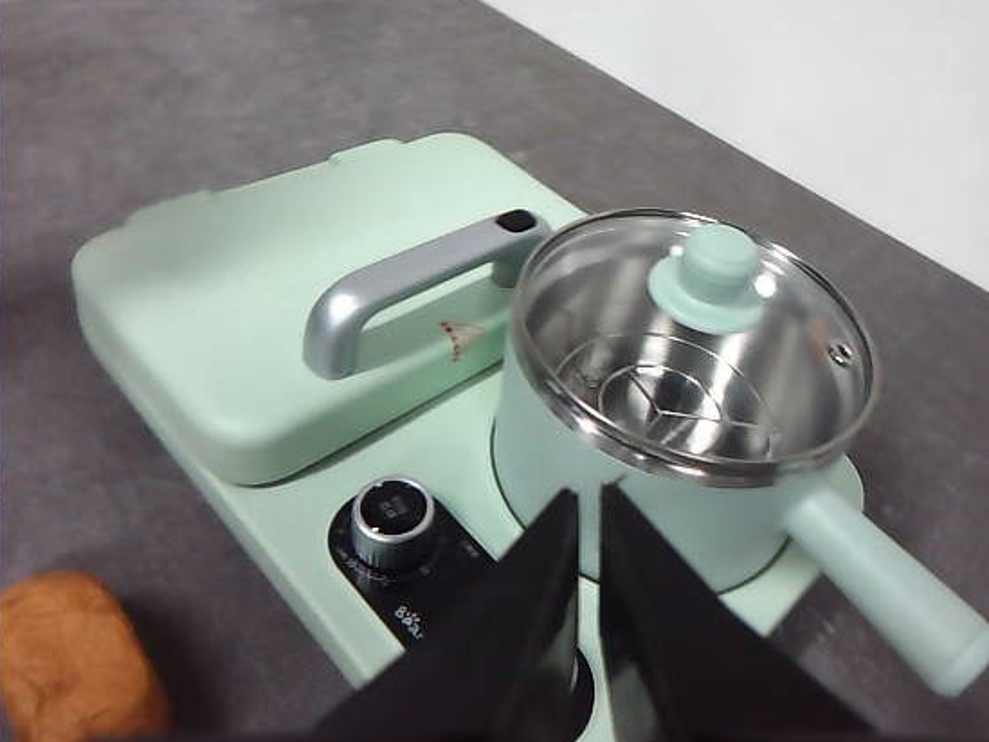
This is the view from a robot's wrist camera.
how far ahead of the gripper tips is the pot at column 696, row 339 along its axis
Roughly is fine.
0.21 metres
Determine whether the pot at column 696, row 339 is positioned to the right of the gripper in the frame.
Yes
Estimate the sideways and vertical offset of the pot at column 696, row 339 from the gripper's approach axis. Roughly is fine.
Right 0.05 metres, then down 0.06 metres
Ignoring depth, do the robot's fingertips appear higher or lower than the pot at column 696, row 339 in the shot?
Lower
